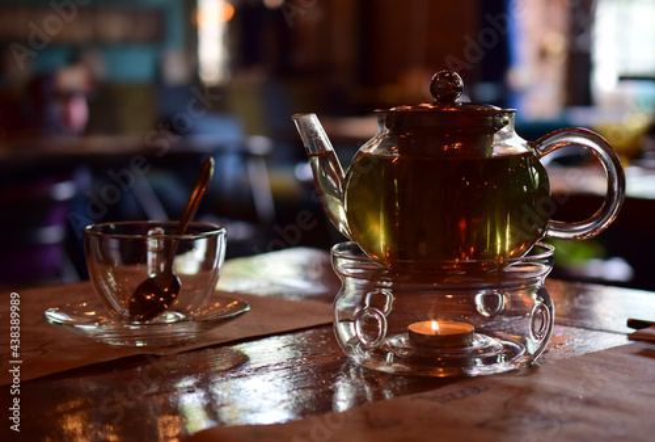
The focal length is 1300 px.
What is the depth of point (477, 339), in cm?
81.1
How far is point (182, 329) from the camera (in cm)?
84.0
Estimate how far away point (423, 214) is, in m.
0.78
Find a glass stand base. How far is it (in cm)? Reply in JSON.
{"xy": [443, 316], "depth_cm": 80.9}
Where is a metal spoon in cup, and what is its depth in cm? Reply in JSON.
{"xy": [167, 278], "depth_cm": 87.4}
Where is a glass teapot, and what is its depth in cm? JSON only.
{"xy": [449, 184], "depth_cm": 77.3}
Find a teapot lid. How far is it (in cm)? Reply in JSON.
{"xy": [447, 110], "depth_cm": 77.4}
